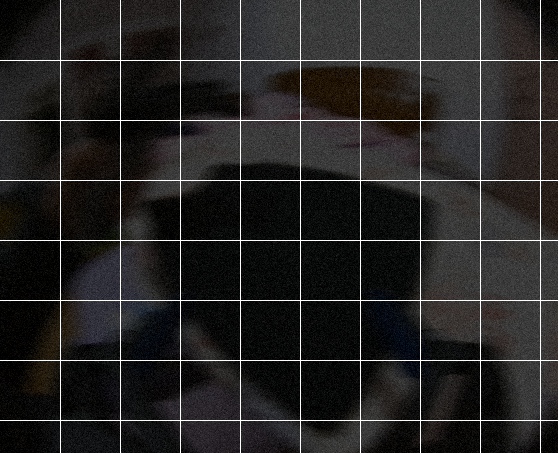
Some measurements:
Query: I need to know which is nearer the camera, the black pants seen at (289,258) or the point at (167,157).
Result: The black pants seen at (289,258).
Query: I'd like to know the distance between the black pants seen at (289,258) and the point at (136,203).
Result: About 15 cm.
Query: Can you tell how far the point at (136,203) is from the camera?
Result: About 17 cm.
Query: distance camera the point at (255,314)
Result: About 12 cm.
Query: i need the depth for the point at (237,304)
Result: About 13 cm.
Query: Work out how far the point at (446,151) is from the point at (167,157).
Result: About 190 cm.
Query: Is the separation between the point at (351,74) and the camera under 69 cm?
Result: No.
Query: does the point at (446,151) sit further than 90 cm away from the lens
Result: Yes.
